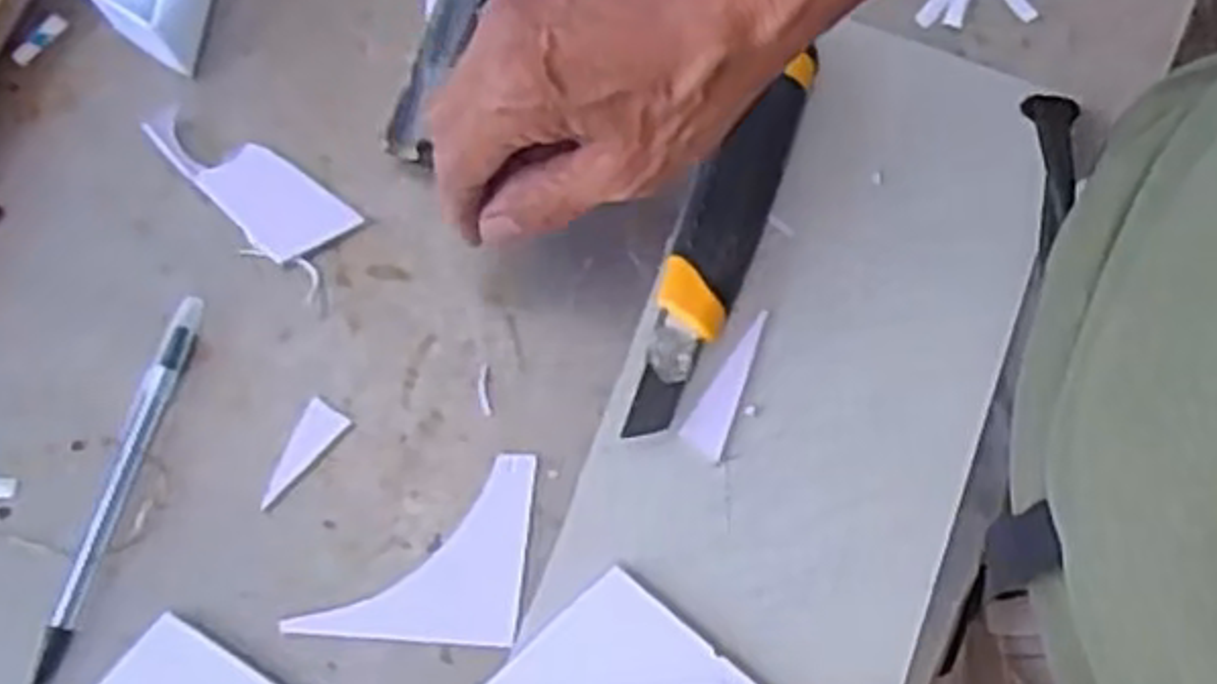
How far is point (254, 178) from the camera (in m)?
0.512
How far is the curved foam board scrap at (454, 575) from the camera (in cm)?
48.9
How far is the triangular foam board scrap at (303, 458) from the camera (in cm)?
49.5
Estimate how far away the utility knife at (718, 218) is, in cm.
51.0
